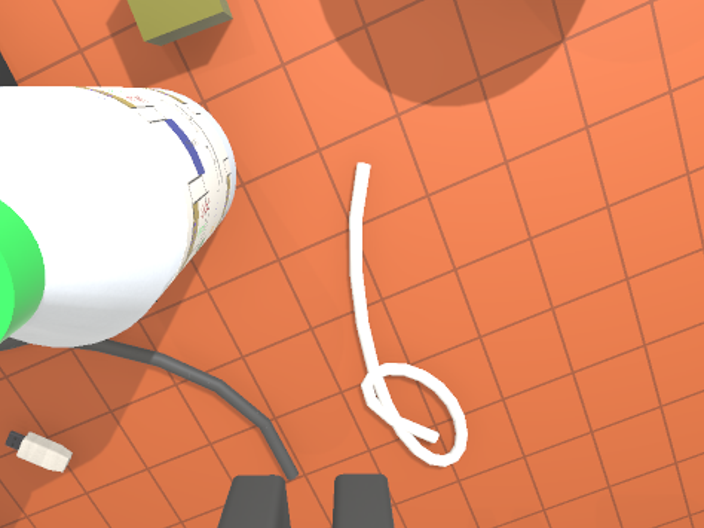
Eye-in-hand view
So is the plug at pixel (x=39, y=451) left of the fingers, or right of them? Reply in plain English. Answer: The lateral correction needed for the plug at pixel (x=39, y=451) is to the left.
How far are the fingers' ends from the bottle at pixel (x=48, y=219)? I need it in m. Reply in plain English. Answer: The bottle at pixel (x=48, y=219) lies roughly 0.076 metres from the fingertips.
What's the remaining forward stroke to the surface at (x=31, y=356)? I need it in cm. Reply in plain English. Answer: Moving straight along its axis, the tool tip reaches the level of the surface at (x=31, y=356) after 16.0 centimetres.
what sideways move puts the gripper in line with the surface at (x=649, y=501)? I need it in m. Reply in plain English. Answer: The lateral offset of the surface at (x=649, y=501) from the gripper fingertips is 0.154 metres to the right.
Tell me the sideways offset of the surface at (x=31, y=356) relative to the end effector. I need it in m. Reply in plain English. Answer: Taken left-right from the claw, the surface at (x=31, y=356) is located 0.137 metres to the left.
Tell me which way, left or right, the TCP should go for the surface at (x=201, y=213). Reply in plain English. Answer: The surface at (x=201, y=213) lies to the gripper's left.
